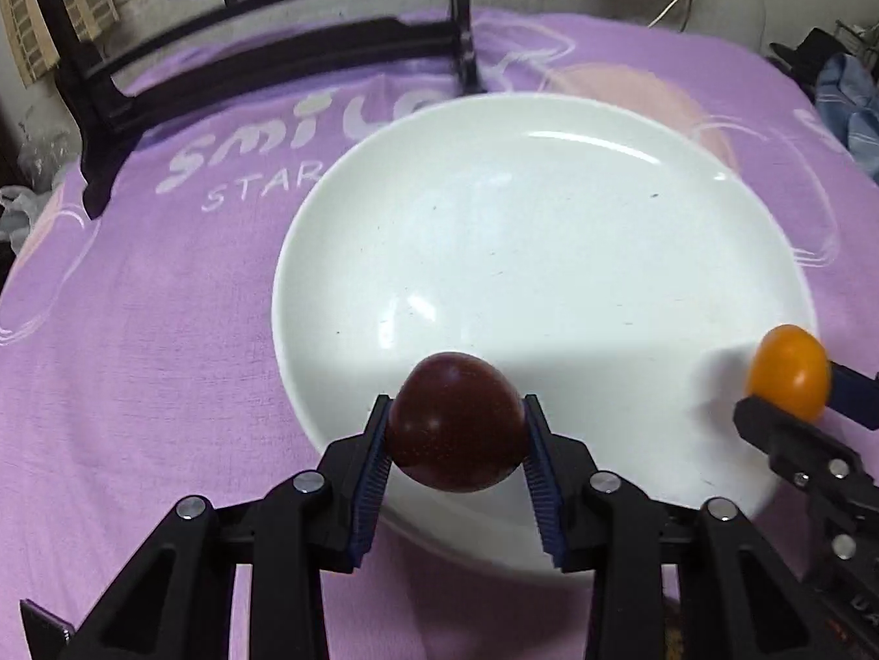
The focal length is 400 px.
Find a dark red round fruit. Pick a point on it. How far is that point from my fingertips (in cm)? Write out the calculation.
Where the fingertips would meet: at (454, 412), depth ≈ 13.1 cm
Dark red round fruit: at (455, 431), depth ≈ 9.5 cm
Forward = object depth - fingertip depth = 9.5 - 13.1 = -3.6 cm
Right of the fingertips ≈ 0.0 cm
Down from the fingertips ≈ -0.5 cm
Total distance = √(forward² + right² + down²) = √((-3.6)² + 0.0² + (-0.5)²) = 3.6 cm
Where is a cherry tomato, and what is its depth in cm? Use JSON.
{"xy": [791, 366], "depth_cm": 9.8}
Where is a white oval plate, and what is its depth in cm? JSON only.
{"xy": [560, 239], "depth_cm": 19.8}
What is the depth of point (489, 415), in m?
0.098
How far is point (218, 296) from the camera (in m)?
0.185
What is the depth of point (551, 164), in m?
0.221
